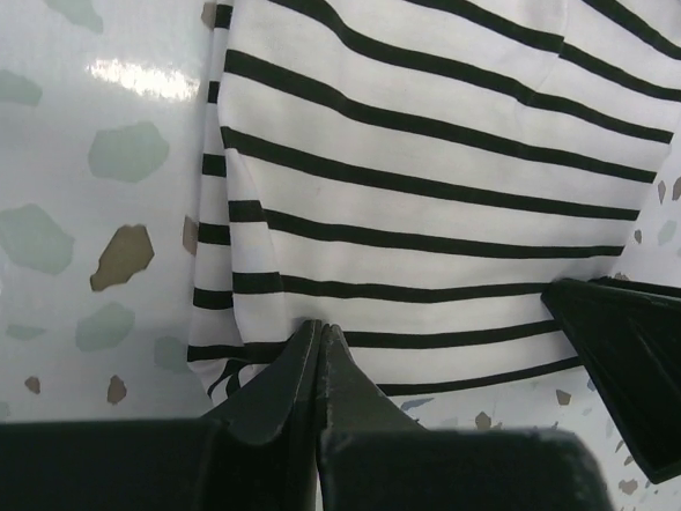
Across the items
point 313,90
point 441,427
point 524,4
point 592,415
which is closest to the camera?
point 313,90

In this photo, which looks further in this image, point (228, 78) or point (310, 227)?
point (310, 227)

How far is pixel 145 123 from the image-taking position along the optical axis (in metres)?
0.115

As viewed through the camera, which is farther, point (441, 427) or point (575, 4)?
point (441, 427)

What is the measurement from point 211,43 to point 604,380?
0.590 feet

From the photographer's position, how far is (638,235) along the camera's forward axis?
0.794 ft

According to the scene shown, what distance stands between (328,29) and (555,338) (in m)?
0.171

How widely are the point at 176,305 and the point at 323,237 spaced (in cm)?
4.8

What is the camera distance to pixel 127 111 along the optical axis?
0.113m

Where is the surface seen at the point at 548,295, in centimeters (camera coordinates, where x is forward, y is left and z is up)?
(19.6, -9.2, -1.8)

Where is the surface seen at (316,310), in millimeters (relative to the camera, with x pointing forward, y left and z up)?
(147, 8, -18)

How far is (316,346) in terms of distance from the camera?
120mm

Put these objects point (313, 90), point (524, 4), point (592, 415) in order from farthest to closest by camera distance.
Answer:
point (592, 415)
point (524, 4)
point (313, 90)

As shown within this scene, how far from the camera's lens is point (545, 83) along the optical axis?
168 mm

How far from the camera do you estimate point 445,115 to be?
0.494ft

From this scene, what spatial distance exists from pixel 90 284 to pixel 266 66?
7.4cm

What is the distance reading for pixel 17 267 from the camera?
109 mm

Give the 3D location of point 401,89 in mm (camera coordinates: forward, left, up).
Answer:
(142, -19, 52)

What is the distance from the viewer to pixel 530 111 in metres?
0.168

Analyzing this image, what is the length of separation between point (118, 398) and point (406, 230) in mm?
103

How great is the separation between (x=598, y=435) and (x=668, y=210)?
0.466 ft

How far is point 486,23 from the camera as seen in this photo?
0.148 meters
